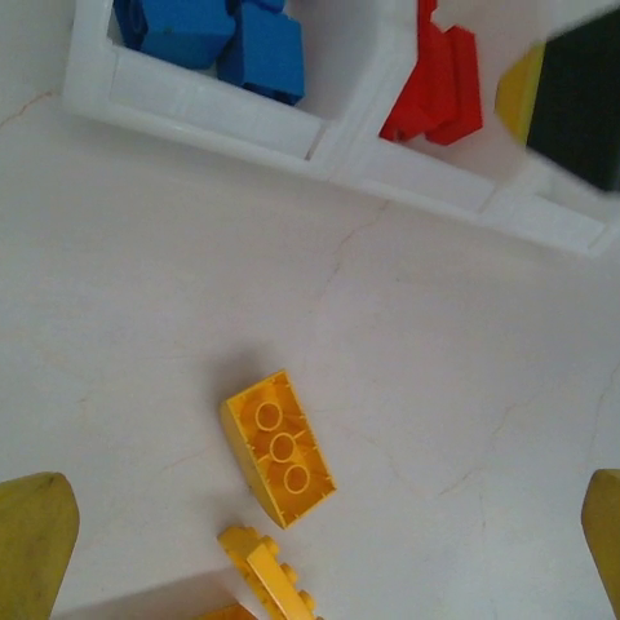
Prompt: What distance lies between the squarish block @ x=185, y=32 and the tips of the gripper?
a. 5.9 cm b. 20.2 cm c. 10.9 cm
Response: b. 20.2 cm

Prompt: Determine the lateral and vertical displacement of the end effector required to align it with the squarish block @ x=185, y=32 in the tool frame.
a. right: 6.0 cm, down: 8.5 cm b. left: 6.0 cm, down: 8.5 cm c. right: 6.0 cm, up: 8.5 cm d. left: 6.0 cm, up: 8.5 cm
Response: d. left: 6.0 cm, up: 8.5 cm

